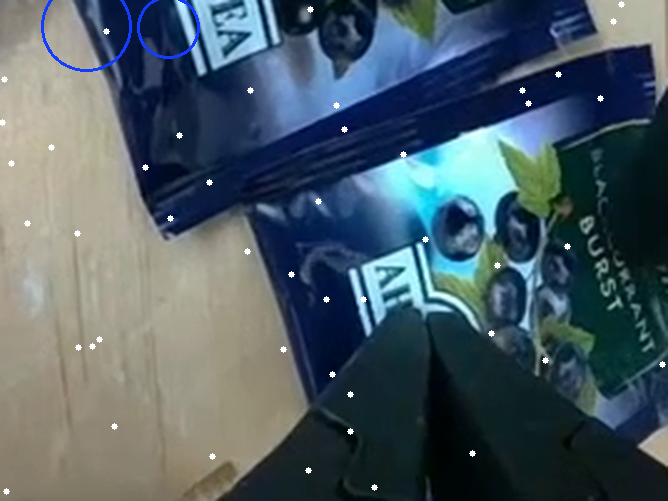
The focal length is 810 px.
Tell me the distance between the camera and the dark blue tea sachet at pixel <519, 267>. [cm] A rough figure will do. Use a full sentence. The camera sees the dark blue tea sachet at pixel <519, 267> at a depth of 11 cm.
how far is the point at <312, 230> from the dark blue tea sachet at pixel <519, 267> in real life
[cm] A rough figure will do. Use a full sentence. The dark blue tea sachet at pixel <519, 267> and the point at <312, 230> sit about 3 cm from each other.
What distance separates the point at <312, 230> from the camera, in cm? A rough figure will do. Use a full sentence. Looking through the camera, the point at <312, 230> is about 10 cm away.
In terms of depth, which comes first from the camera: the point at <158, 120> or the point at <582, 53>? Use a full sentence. For the point at <158, 120> versus the point at <582, 53>, closer to the camera is the point at <158, 120>.
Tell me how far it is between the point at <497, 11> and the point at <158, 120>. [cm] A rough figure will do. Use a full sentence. As the crow flies, the point at <497, 11> to the point at <158, 120> is 5 cm.
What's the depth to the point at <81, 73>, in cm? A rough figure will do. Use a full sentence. From the viewpoint of this photo, the point at <81, 73> is 9 cm away.
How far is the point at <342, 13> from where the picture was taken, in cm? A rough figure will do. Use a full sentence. The z-distance from the camera to the point at <342, 13> is 10 cm.
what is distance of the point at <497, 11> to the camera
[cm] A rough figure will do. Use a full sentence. The distance between the lens and the point at <497, 11> is 11 cm.
